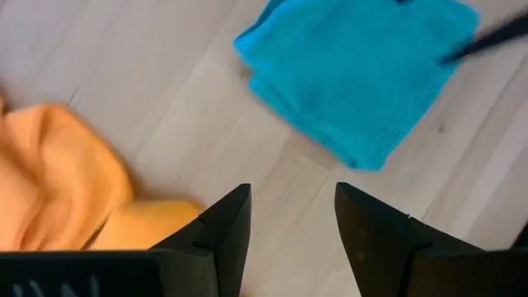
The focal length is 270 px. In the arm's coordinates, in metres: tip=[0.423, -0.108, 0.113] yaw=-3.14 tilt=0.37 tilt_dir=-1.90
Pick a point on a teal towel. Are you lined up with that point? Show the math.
Teal towel: at (341, 56)
Going straight down, the gripper lands at: (262, 175)
Offset right in the picture ≈ 0.066 m
Offset up in the picture ≈ 0.098 m
Picture right, in the arm's axes = (cos(yaw), sin(yaw)) = (cos(-3.14), sin(-3.14)) = (-1.000, -0.002)
Picture up, in the arm's axes = (-sin(yaw), cos(yaw)) = (0.002, -1.000)
Move = offset right × picture right + offset up × picture up = 0.066 × (-1.000, -0.002) + 0.098 × (0.002, -1.000) = (-0.066, -0.098) m
Target = tip + move = (0.423, -0.108) + (-0.066, -0.098) = (0.357, -0.206) m
Length of the move = √((-0.066)² + (-0.098)²) = 0.118 m
Lined up (within 0.02 m)? 0.118 ≥ 0.02, so no
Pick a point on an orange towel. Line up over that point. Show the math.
Orange towel: at (64, 184)
Going straight down, the gripper lands at: (262, 175)
Offset right in the picture ≈ -0.151 m
Offset up in the picture ≈ -0.006 m
Picture right, in the arm's axes = (cos(yaw), sin(yaw)) = (cos(-3.14), sin(-3.14)) = (-1.000, -0.002)
Picture up, in the arm's axes = (-sin(yaw), cos(yaw)) = (0.002, -1.000)
Move = offset right × picture right + offset up × picture up = -0.151 × (-1.000, -0.002) + (-0.006) × (0.002, -1.000) = (0.151, 0.006) m
Target = tip + move = (0.423, -0.108) + (0.151, 0.006) = (0.574, -0.102) m
Length of the move = √(0.151² + 0.006²) = 0.151 m
Already lined up (within 0.02 m)? 0.151 ≥ 0.02, so no
